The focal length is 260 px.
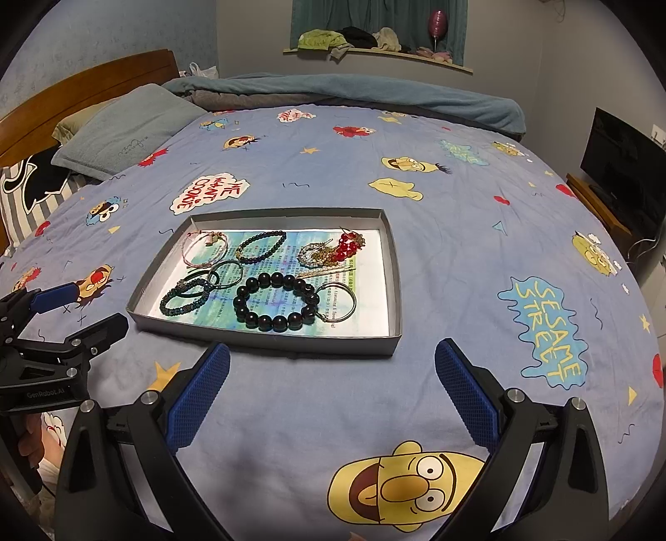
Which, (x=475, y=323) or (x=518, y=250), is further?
(x=518, y=250)

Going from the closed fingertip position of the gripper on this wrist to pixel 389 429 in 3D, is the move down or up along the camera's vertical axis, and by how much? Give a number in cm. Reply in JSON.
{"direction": "down", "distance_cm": 8.9}

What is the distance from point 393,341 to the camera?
200 mm

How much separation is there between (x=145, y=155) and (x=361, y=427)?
0.945m

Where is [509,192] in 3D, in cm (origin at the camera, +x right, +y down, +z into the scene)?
(40.6, -18.2, 45.3)

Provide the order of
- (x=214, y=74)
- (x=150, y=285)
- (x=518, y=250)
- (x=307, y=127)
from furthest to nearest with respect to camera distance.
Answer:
(x=214, y=74), (x=307, y=127), (x=518, y=250), (x=150, y=285)

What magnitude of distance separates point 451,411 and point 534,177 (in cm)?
73.4

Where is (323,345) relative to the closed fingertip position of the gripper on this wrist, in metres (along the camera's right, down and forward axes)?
(-0.006, 0.025, 0.081)

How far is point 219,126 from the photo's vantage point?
779 millimetres

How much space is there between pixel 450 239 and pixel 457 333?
0.154 m

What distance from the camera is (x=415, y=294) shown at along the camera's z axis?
270 mm

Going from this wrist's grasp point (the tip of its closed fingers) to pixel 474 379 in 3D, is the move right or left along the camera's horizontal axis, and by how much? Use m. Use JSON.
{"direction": "right", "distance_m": 0.050}

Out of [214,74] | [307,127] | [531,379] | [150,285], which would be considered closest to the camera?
[531,379]

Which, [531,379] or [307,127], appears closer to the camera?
[531,379]

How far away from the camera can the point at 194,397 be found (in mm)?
72

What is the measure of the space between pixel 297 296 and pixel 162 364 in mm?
169

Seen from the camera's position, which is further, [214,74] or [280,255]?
[214,74]

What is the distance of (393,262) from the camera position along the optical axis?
0.875ft

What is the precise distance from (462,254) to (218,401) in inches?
13.22

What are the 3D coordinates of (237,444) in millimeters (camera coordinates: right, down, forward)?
(-78, 144, 169)

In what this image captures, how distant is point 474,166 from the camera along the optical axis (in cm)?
53.8

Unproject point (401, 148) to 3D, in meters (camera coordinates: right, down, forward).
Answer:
(0.187, -0.327, 0.599)

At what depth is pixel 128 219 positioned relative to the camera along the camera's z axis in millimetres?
402

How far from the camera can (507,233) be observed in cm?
34.6

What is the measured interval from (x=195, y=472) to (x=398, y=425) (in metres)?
0.185

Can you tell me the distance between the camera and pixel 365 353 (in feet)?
0.712

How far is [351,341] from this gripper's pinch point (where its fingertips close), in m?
0.077
